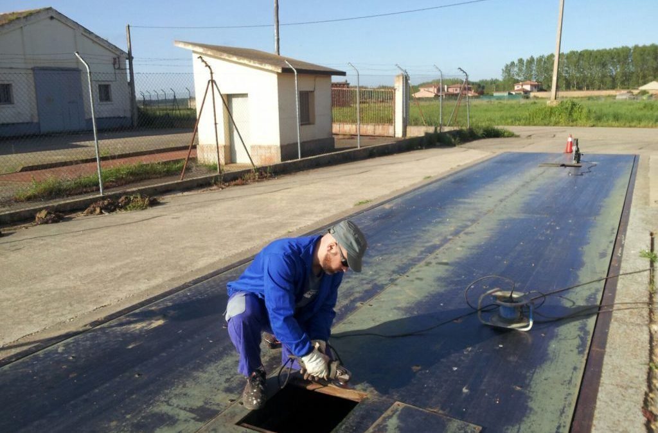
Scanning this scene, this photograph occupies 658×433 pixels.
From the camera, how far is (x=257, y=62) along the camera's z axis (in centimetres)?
1542

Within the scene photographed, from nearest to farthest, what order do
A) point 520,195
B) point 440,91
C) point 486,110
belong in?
point 520,195
point 440,91
point 486,110

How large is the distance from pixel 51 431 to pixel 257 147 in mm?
13248

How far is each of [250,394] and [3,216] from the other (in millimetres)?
7034

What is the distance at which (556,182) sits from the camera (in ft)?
37.7

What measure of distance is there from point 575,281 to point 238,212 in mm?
5619

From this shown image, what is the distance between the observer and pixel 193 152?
60.3 ft

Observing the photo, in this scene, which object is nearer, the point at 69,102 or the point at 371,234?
the point at 371,234

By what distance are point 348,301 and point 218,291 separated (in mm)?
1347

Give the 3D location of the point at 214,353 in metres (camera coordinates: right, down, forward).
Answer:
(-0.88, 1.05, 4.36)

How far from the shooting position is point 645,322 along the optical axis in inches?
185

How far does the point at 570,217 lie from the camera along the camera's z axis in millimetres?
8438

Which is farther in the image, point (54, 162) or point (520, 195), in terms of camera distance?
point (54, 162)

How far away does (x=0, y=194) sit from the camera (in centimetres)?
1141

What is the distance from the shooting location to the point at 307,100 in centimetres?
1772

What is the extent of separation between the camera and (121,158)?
17.5 m

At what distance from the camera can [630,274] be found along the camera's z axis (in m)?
5.83

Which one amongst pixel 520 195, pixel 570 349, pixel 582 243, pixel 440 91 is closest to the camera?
pixel 570 349

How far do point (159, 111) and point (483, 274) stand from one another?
30.4 meters

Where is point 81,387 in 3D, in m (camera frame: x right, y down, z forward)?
(-1.69, 1.17, 3.88)

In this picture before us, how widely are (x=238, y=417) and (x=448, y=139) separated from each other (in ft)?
63.0

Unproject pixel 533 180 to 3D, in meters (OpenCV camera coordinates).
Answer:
(4.23, -0.75, 11.79)

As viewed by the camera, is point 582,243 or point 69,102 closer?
point 582,243
